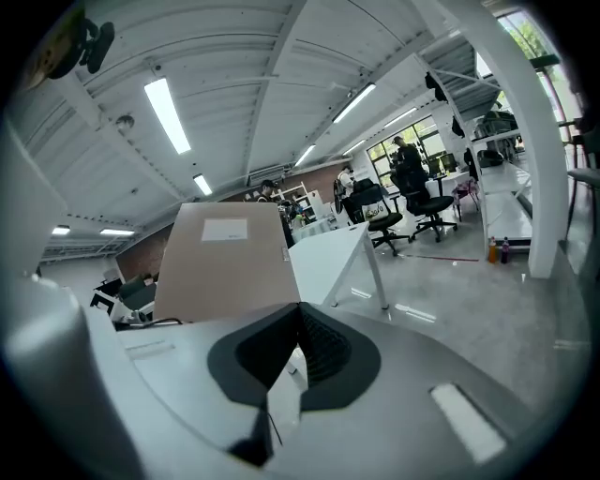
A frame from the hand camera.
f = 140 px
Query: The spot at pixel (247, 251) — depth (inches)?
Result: 11.6 in.
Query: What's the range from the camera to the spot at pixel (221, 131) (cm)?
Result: 204.5 cm.
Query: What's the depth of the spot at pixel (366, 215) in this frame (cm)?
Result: 202.3 cm.
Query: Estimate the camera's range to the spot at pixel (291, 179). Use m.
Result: 5.273 m.
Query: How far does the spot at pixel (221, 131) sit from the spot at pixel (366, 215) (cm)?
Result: 290.0 cm.
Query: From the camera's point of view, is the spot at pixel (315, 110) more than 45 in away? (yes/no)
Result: Yes.
